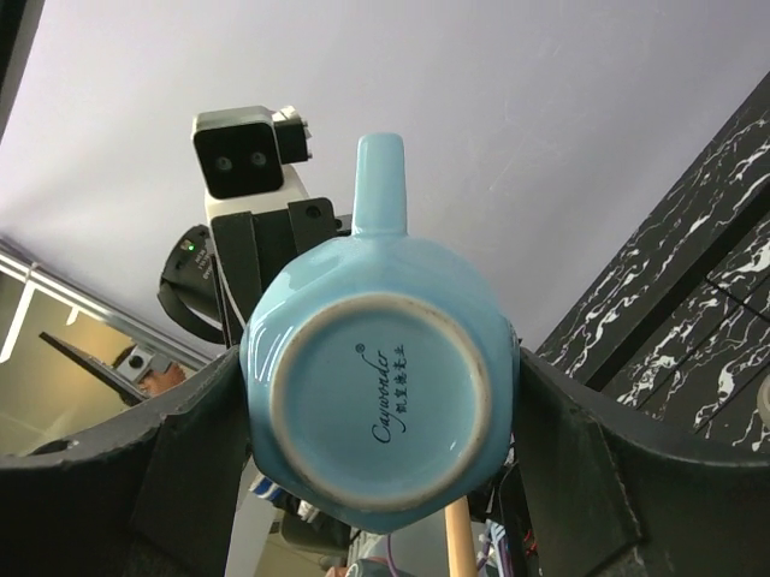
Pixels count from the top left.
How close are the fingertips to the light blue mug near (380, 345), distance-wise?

4.5 cm

